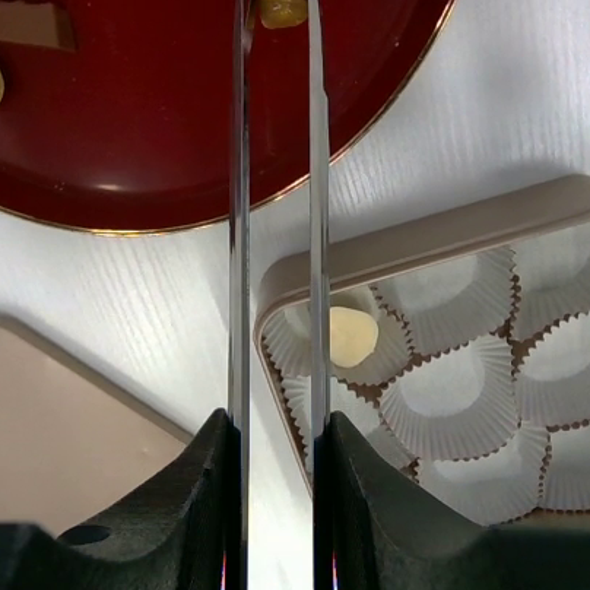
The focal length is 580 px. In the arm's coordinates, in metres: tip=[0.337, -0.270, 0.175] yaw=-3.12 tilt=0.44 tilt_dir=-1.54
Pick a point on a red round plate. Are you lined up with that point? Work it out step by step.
Red round plate: at (107, 136)
Going straight down, the gripper lands at: (282, 286)
Error right in the picture ≈ -0.081 m
Error up in the picture ≈ 0.059 m
Picture right, in the arm's axes = (cos(yaw), sin(yaw)) = (cos(-3.12), sin(-3.12)) = (-1.000, -0.022)
Picture up, in the arm's axes = (-sin(yaw), cos(yaw)) = (0.022, -1.000)
Move = error right × picture right + error up × picture up = -0.081 × (-1.000, -0.022) + 0.059 × (0.022, -1.000) = (0.082, -0.057) m
Target = tip + move = (0.337, -0.270) + (0.082, -0.057) = (0.419, -0.327) m
Distance to move = √(0.082² + (-0.057)²) = 0.100 m
Lined up (within 0.02 m)? 0.100 ≥ 0.02, so no
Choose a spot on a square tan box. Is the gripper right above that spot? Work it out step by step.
Square tan box: at (551, 206)
Going straight down, the gripper lands at: (282, 286)
Error right in the picture ≈ 0.115 m
Error up in the picture ≈ 0.035 m
Picture right, in the arm's axes = (cos(yaw), sin(yaw)) = (cos(-3.12), sin(-3.12)) = (-1.000, -0.022)
Picture up, in the arm's axes = (-sin(yaw), cos(yaw)) = (0.022, -1.000)
Move = error right × picture right + error up × picture up = 0.115 × (-1.000, -0.022) + 0.035 × (0.022, -1.000) = (-0.114, -0.038) m
Target = tip + move = (0.337, -0.270) + (-0.114, -0.038) = (0.223, -0.308) m
Distance to move = √((-0.114)² + (-0.038)²) = 0.120 m
Lined up (within 0.02 m)? 0.120 ≥ 0.02, so no
